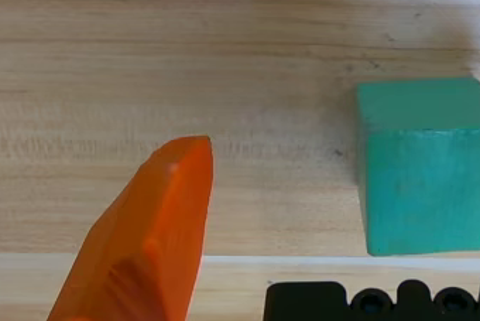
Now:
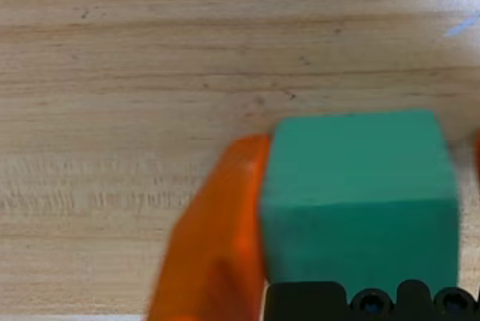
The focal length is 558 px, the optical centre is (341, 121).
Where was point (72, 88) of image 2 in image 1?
[198, 49]
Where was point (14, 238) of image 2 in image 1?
[119, 180]
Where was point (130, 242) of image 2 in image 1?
[220, 187]
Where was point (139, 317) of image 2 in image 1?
[214, 258]
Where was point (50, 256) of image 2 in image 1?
hidden
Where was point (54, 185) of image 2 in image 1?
[164, 134]
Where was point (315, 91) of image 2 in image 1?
[393, 62]
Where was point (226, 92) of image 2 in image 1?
[323, 59]
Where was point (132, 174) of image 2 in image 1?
[233, 126]
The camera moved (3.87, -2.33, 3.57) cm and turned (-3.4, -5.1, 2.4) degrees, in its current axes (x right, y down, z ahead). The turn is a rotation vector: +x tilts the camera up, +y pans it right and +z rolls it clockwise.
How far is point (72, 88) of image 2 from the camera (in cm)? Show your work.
Same point in image 1: (198, 49)
Lens distortion: small
Without the rotation = (198, 49) rotated by (3.4, 5.1, -2.4) degrees = (245, 22)
Shift in x = 245 - 72 = 173 px
Pixels from centre = 245 - 341 = -96 px
Depth = (focal length · move right - pixels from centre · move ahead) / shift = (558 · 3.87 - (-96) · 3.57) / 173 = (2159.46 - (-342.72)) / 173 = 2502.18 / 173 = 14.5 cm
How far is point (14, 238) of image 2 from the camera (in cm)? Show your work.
Same point in image 1: (119, 180)
Lens distortion: small
Without the rotation = (119, 180) rotated by (3.4, 5.1, -2.4) degrees = (177, 153)
Shift in x = 177 - 14 = 163 px
Pixels from centre = 177 - 341 = -164 px
Depth = (focal length · move right - pixels from centre · move ahead) / shift = (558 · 3.87 - (-164) · 3.57) / 163 = (2159.46 - (-585.48)) / 163 = 2744.94 / 163 = 16.8 cm
